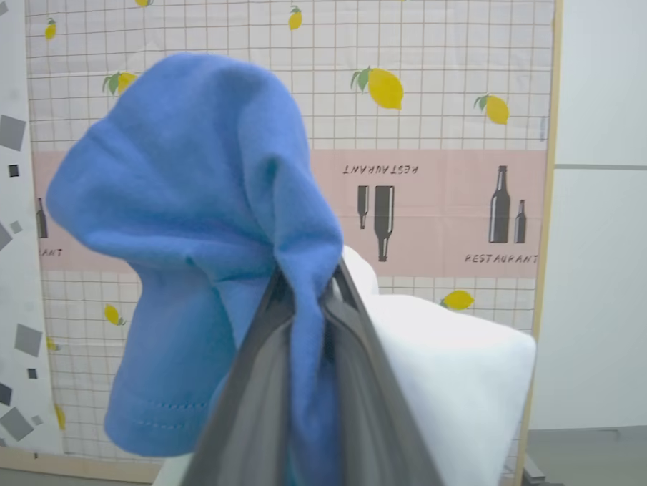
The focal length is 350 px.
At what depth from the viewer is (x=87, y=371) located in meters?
0.888

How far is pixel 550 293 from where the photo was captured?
1077mm

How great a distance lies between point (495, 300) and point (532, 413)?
18.99 inches

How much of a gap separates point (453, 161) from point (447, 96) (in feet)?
0.492

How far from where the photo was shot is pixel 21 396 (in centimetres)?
89.3

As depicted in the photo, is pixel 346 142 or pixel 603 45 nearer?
pixel 346 142

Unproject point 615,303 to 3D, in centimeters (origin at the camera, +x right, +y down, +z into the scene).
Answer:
(87.3, 18.1, 109.0)

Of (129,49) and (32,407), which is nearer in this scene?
(129,49)

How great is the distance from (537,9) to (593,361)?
1007mm

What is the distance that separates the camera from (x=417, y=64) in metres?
0.808

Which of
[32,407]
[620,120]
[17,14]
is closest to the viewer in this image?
[17,14]

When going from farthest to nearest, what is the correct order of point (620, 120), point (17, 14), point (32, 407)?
point (620, 120) > point (32, 407) > point (17, 14)

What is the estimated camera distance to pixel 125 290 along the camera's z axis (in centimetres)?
85.6

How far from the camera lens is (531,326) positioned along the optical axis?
2.841ft

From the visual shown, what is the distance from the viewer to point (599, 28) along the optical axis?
3.215 feet

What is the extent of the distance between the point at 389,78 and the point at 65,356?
1087 mm

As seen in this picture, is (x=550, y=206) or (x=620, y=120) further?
(x=620, y=120)

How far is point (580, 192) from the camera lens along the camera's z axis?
1039 millimetres

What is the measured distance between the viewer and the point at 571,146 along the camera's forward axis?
102.9 cm

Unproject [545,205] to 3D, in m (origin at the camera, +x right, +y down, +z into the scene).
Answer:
(0.525, -0.090, 0.861)

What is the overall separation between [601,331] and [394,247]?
0.753 meters

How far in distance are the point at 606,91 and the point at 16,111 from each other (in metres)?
1.577

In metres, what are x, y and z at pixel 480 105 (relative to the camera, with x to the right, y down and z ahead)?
(0.363, -0.319, 0.825)
